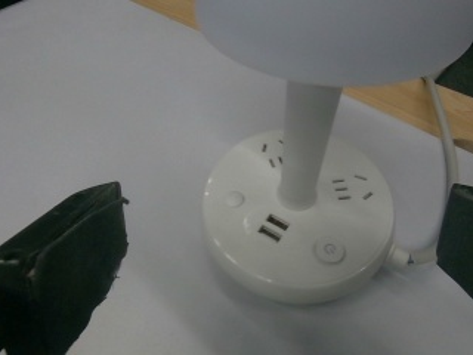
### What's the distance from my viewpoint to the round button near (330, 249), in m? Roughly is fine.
0.17 m.

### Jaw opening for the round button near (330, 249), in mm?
16 mm.

